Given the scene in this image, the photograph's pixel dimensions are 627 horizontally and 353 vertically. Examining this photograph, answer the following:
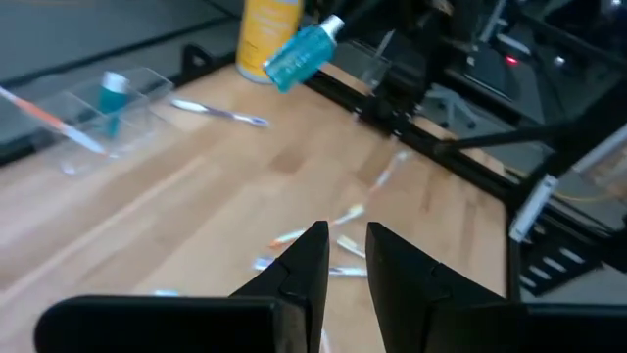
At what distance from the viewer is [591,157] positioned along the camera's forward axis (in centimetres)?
59.9

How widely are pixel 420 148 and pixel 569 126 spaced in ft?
0.93

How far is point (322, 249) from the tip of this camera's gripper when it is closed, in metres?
0.03

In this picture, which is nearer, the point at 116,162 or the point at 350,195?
the point at 116,162

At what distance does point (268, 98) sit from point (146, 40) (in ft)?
6.53

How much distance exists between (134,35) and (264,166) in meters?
2.22

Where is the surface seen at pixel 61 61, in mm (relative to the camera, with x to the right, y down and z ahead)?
(-1452, -673, 1784)

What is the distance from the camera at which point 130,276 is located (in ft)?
1.21

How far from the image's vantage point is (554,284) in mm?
771

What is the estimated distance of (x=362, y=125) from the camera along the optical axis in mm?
763

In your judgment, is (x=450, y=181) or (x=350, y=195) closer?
(x=350, y=195)

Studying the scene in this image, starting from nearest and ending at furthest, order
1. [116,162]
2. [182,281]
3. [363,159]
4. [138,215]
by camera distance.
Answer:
[182,281] → [138,215] → [116,162] → [363,159]

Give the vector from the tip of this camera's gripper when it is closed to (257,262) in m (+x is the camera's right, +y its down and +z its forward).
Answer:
(-0.091, 0.094, 0.324)

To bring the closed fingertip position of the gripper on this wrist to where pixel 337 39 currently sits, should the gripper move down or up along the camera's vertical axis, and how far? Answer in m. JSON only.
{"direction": "up", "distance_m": 0.159}

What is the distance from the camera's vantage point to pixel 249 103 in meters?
0.67

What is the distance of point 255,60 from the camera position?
2.276 ft

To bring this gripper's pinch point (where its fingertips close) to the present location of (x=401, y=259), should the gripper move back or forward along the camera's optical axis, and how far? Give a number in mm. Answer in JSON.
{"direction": "back", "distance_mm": 33}

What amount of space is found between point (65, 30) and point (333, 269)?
2440 millimetres

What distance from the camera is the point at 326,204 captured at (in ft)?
1.80

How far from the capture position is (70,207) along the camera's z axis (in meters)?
0.40

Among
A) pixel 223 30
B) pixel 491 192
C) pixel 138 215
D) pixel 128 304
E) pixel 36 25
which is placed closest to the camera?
pixel 128 304

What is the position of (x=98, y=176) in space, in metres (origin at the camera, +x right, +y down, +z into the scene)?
(-0.305, -0.004, 0.439)

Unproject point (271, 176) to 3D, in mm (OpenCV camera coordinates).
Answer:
(-77, -5, 550)

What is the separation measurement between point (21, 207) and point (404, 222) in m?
0.56

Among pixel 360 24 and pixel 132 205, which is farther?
pixel 132 205

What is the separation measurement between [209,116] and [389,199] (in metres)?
0.38

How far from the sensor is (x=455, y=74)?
1.04m
